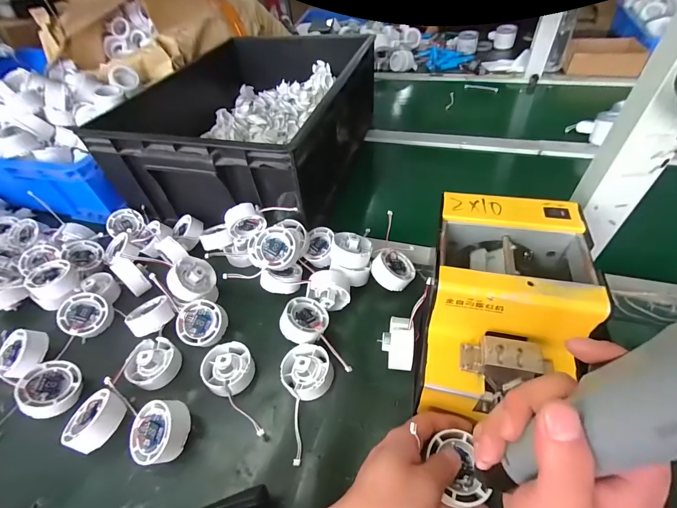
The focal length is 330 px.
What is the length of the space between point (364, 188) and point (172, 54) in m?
0.47

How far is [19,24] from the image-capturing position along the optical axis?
1.33 meters

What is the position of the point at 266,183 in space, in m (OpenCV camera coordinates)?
(-0.100, -0.098, 0.457)

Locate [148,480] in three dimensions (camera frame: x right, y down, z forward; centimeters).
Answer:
(-18.2, 21.7, 31.4)

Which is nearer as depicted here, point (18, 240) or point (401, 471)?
point (401, 471)

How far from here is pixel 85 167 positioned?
1.648 ft

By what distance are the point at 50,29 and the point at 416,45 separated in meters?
0.94

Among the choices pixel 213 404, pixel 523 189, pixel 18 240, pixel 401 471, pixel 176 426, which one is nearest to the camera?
pixel 401 471

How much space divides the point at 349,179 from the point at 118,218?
41.3cm

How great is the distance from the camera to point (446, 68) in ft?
3.11

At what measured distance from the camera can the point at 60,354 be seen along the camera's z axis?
407mm

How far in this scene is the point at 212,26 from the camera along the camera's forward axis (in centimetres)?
73.5

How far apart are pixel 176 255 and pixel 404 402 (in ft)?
1.17

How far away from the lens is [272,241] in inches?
16.88

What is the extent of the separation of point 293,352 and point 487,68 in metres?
0.95

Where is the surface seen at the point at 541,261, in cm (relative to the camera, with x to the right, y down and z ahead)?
(19.9, 0.7, 32.2)

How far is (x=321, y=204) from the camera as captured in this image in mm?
540

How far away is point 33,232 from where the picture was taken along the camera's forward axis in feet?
1.79

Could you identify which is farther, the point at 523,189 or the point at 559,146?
the point at 523,189

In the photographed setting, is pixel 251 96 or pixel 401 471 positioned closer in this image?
pixel 401 471

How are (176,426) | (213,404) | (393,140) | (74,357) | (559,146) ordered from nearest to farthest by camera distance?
(176,426) → (213,404) → (74,357) → (559,146) → (393,140)

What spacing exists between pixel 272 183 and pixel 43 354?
0.35 metres

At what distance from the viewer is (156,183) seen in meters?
0.51
